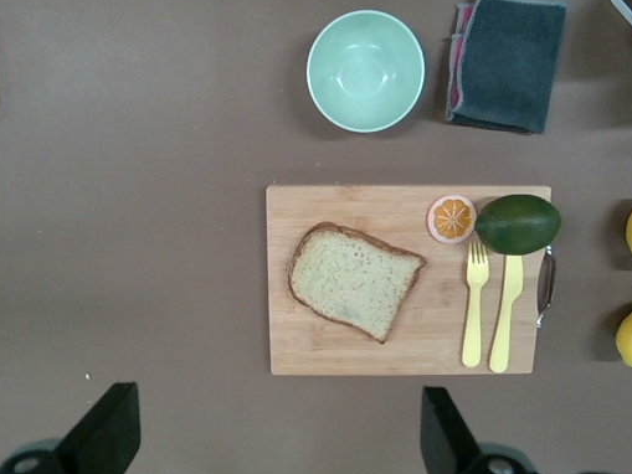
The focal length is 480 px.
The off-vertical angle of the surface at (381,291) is 83°.
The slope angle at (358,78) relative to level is 5°.
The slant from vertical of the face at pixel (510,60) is 84°.
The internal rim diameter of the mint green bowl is 10.9 centimeters.
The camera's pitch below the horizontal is 76°.
